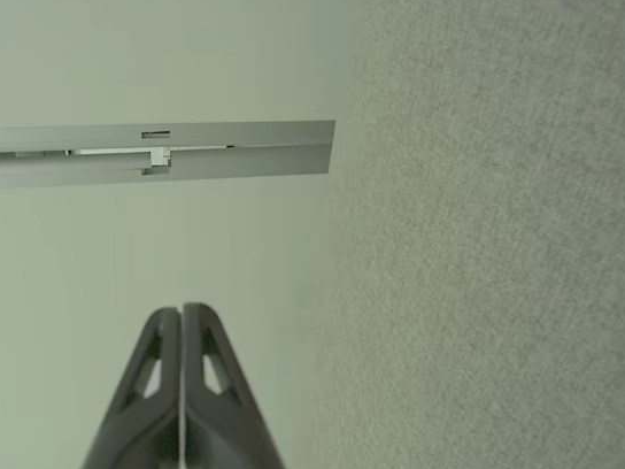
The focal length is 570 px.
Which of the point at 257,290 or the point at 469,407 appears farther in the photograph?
the point at 257,290

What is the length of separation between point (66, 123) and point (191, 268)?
0.882ft

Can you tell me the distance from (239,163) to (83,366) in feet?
1.332

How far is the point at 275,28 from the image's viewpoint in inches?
26.41

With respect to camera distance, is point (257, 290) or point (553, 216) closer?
point (553, 216)

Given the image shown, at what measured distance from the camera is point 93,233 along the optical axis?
0.732 m

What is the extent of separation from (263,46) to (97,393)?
58.7 centimetres

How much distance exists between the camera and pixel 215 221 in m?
0.778

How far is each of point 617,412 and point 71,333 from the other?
76.5cm

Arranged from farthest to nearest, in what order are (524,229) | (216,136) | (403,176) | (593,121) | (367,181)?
(216,136) → (367,181) → (403,176) → (524,229) → (593,121)

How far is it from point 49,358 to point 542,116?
794 mm

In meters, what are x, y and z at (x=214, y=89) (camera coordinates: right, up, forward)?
(-0.117, 0.175, 0.687)

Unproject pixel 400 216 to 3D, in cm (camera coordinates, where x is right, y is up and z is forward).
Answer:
(4.1, 0.8, 29.9)

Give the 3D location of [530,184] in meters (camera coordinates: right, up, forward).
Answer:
(0.069, 0.016, 0.211)

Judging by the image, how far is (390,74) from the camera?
1.035ft

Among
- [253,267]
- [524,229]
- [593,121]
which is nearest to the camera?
[593,121]

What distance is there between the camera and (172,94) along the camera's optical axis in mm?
676

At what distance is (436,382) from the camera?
10.46 inches

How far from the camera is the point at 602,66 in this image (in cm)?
18.5

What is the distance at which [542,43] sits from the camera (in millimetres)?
207

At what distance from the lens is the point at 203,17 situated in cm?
64.3

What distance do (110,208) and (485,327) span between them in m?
0.591
